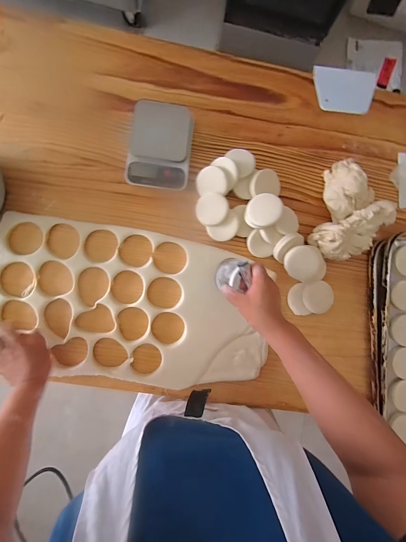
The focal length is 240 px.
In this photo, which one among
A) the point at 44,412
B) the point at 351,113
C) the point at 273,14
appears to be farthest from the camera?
the point at 44,412

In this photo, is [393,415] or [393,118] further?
[393,118]

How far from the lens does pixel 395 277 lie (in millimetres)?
517

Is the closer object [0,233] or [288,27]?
[0,233]

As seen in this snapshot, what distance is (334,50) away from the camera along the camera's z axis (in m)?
1.122

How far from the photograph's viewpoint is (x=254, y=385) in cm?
51.9

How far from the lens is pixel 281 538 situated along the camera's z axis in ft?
0.555

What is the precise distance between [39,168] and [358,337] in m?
0.776

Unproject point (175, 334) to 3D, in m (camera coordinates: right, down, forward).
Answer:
(-0.059, 0.136, 0.511)

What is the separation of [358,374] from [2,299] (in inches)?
30.34

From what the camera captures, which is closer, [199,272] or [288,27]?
[199,272]

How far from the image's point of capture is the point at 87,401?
119.0 centimetres

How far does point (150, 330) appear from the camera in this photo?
19.78 inches

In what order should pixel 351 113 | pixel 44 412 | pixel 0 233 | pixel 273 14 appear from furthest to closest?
1. pixel 44 412
2. pixel 273 14
3. pixel 351 113
4. pixel 0 233

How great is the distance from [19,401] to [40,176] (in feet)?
1.367

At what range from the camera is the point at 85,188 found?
51.5 centimetres

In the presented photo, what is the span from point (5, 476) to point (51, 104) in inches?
25.36

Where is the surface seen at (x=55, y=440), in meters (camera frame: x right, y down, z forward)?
(-0.678, 0.782, 1.100)

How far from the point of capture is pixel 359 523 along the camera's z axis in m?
0.187

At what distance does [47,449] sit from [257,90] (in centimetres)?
156.0

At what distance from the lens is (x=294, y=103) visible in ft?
1.756

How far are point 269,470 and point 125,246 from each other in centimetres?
43.0

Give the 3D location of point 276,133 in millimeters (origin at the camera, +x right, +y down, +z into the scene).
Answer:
(166, -310, 537)
